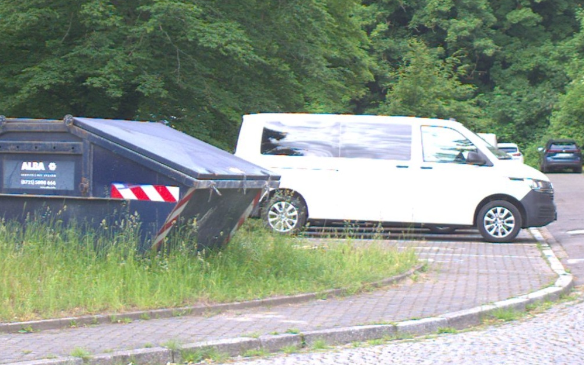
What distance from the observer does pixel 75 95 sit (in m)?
50.9

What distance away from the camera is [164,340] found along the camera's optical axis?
51.3ft

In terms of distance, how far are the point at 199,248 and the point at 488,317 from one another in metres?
2.68

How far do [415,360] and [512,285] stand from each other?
7.25m

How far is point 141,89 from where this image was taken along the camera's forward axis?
5118cm

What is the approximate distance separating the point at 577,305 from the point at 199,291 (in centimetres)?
430

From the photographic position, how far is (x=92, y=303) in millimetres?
16773

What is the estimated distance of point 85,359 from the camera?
14.3m

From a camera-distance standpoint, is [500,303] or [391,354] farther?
[500,303]

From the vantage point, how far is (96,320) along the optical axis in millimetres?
16383

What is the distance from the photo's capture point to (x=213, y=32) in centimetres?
4574

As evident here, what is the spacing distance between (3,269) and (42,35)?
34879 mm

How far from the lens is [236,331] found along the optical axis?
16.3 metres

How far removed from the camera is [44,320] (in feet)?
53.0

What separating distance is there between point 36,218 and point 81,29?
3289cm

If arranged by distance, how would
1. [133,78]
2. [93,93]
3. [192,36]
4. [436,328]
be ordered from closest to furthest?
1. [436,328]
2. [133,78]
3. [93,93]
4. [192,36]

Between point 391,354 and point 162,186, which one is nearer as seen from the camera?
point 391,354

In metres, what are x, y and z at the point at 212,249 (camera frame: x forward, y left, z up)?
(18.59, 0.74, -0.62)

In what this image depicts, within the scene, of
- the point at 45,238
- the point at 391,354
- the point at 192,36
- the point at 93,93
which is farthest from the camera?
the point at 192,36

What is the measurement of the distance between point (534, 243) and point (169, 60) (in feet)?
58.5

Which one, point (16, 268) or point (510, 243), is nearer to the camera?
point (16, 268)

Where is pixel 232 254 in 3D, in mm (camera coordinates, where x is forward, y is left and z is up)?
(18971, 570, -672)

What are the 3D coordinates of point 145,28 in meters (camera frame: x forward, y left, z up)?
(48.62, 3.56, 3.71)
